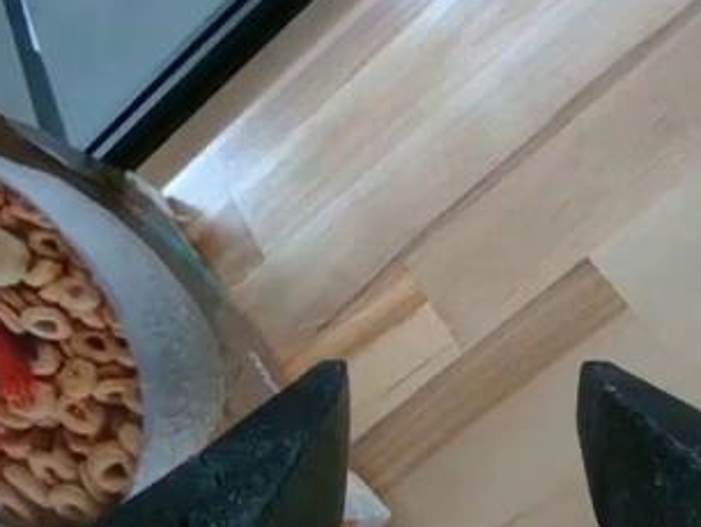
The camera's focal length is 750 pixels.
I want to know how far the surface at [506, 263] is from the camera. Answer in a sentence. In camera coordinates, the surface at [506, 263] has a depth of 25.7cm.
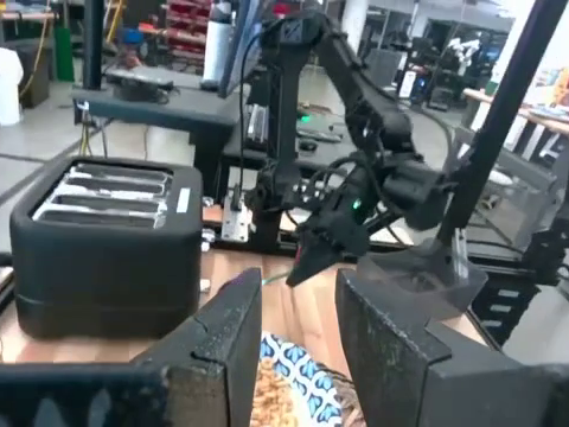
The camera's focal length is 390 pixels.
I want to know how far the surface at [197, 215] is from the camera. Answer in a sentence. In camera coordinates, the surface at [197, 215] has a depth of 48.4cm.
